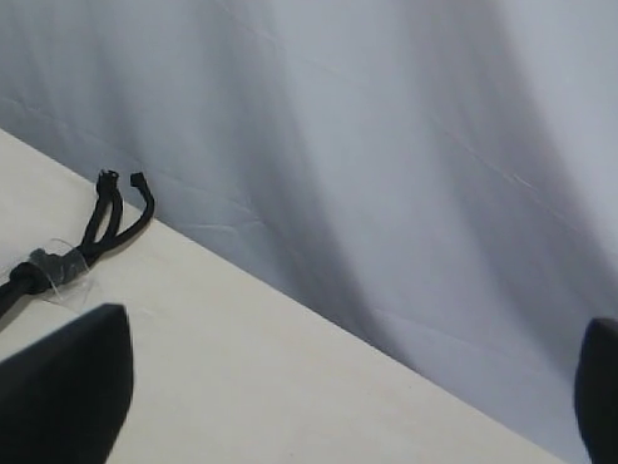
(1) Is the spot at pixel (444, 15) farther from the camera than the spot at pixel (599, 340)? (Y/N)
Solution: Y
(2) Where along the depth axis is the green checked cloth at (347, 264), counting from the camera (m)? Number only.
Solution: No green checked cloth in view
